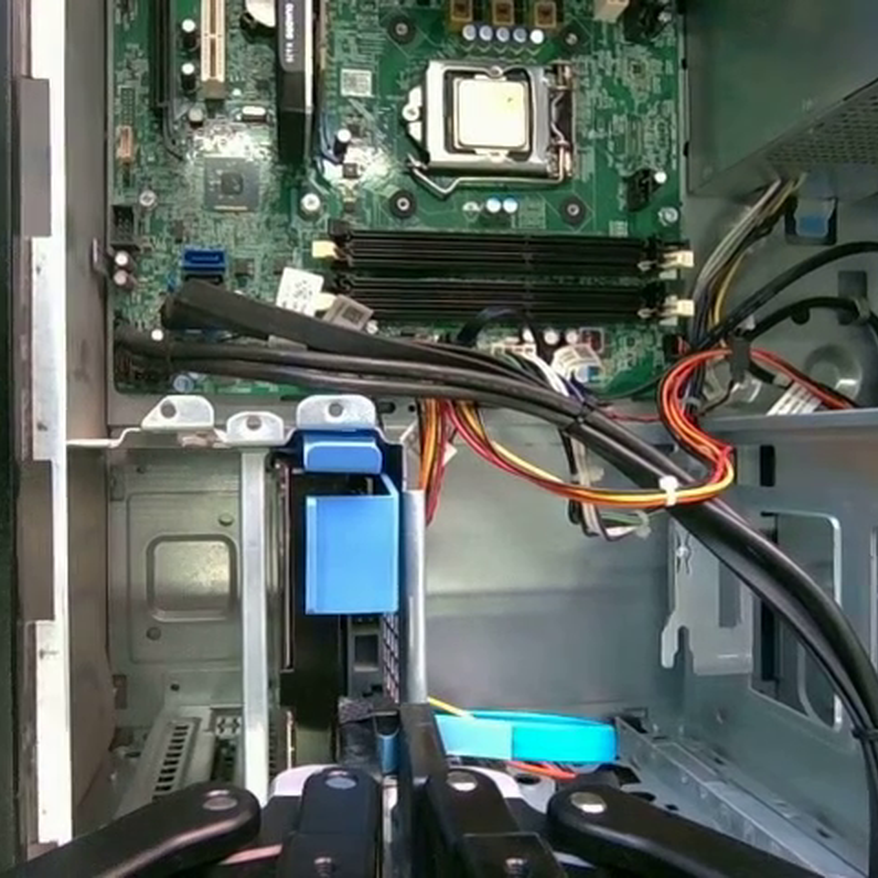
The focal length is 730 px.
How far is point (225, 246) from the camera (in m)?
0.295
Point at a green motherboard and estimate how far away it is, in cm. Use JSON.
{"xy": [202, 178], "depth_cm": 29.4}
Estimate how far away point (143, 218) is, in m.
0.291
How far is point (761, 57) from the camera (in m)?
0.277
